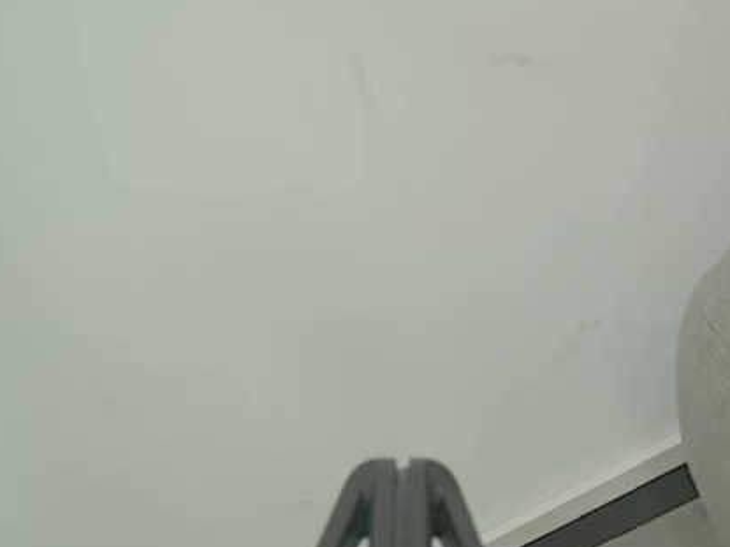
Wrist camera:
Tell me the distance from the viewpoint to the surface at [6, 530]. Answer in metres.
It's about 0.780 metres away.
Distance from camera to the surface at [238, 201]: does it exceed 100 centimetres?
no
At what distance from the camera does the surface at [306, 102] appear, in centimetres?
The surface at [306, 102] sits about 66.0 centimetres away.
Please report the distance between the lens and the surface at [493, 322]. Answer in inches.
28.3 inches.
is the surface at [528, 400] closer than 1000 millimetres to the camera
yes
